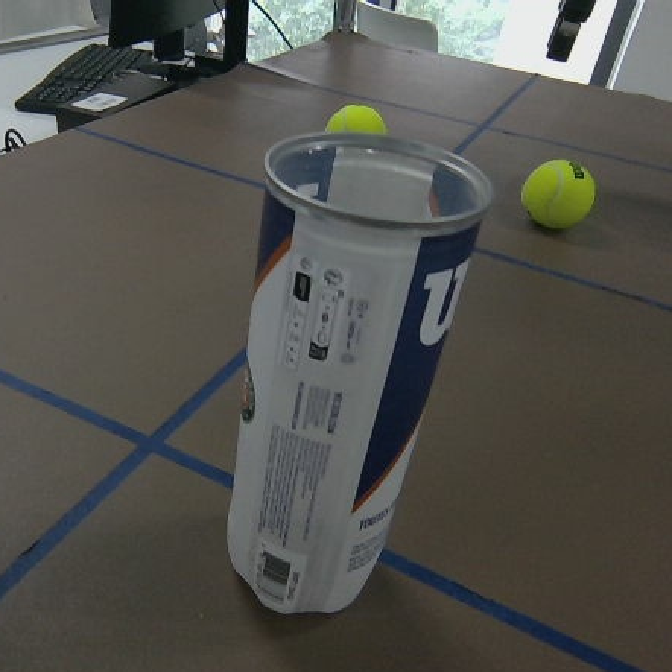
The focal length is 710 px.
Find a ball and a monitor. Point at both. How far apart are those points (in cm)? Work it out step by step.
Ball: at (558, 193), depth ≈ 68.5 cm
Monitor: at (139, 22), depth ≈ 107.1 cm
Difference across the image ≈ 58.8 cm
Depth difference = 107.1 − 68.5 = 38.6 cm
Straight-line distance = √(difference across the image² + depth difference²) = √(58.8² + 38.6²) = 70.3 cm
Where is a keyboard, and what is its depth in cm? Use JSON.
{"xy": [82, 72], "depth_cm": 134.3}
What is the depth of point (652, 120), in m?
1.08
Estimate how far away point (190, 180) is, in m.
0.74
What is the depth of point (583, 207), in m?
0.69
